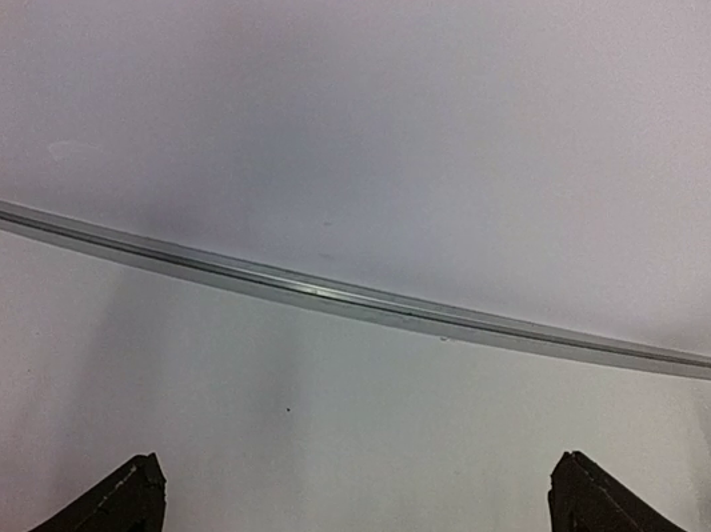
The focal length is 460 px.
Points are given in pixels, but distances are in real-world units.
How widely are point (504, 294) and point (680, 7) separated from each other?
0.930ft

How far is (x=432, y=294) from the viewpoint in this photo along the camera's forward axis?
15.95 inches

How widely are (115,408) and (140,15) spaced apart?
0.788 ft

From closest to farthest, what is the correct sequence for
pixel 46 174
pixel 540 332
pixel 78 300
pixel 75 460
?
pixel 75 460
pixel 78 300
pixel 46 174
pixel 540 332

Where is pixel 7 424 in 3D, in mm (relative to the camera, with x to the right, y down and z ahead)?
(-216, 100, 213)

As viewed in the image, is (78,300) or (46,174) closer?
(78,300)

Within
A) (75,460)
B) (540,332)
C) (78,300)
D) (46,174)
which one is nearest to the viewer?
(75,460)

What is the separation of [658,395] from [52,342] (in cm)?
56.4

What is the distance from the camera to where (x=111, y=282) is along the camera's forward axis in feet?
0.995

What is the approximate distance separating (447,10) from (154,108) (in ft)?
0.638

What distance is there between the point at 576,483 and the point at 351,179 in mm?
259

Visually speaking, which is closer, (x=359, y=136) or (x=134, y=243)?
(x=359, y=136)

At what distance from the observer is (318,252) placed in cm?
36.7

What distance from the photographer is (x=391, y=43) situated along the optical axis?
23.8cm

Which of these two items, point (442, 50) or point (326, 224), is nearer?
point (442, 50)

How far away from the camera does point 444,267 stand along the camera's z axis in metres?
0.379

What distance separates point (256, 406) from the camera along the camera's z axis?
284 millimetres

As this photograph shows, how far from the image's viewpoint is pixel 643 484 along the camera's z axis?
32.8 cm

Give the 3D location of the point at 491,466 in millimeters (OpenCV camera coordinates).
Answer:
(100, 149, 305)

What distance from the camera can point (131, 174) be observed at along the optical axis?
308mm

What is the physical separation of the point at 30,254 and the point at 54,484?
179 millimetres

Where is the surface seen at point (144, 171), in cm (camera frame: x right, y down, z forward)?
(-15.6, -6.9, 30.6)

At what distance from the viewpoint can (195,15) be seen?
0.732 ft
